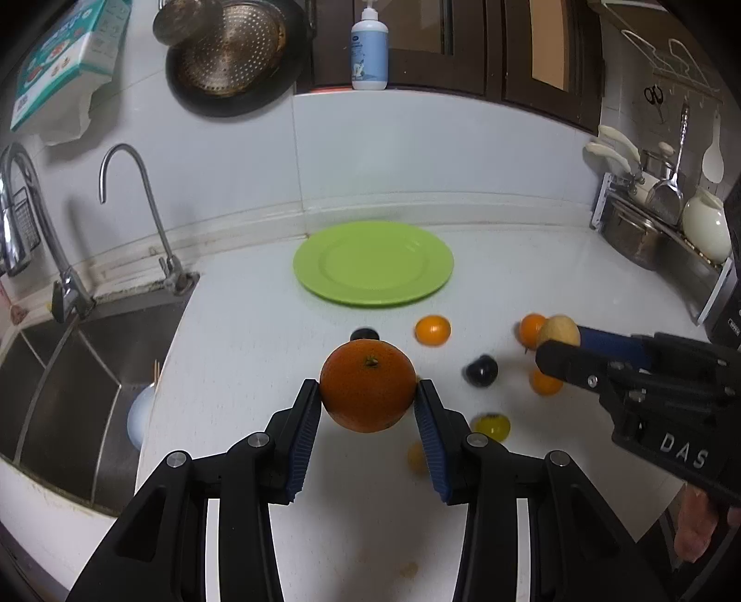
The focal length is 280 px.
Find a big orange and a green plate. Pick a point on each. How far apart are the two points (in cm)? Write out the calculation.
Big orange: pixel (366, 379), depth ≈ 10.4 cm
Green plate: pixel (376, 264), depth ≈ 39.5 cm
Difference across the image ≈ 9.5 cm
Depth difference = 39.5 − 10.4 = 29.1 cm
Distance = √(difference across the image² + depth difference²) = √(9.5² + 29.1²) = 30.6 cm
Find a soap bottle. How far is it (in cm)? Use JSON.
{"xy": [371, 70], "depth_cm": 32.5}
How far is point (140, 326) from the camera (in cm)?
33.7
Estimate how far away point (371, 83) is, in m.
0.34
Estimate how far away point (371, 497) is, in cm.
17.6
